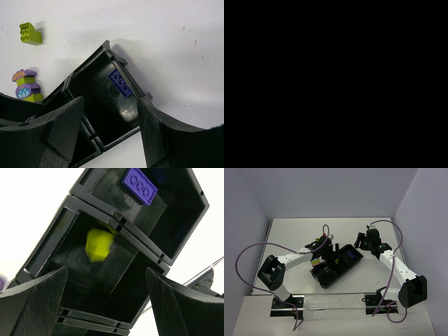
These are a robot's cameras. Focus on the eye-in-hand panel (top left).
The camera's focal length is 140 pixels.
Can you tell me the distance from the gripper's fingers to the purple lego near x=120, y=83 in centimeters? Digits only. 15.3
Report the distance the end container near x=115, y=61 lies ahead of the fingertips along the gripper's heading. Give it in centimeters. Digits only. 9.3
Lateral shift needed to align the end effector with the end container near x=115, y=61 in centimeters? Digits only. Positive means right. +0.6
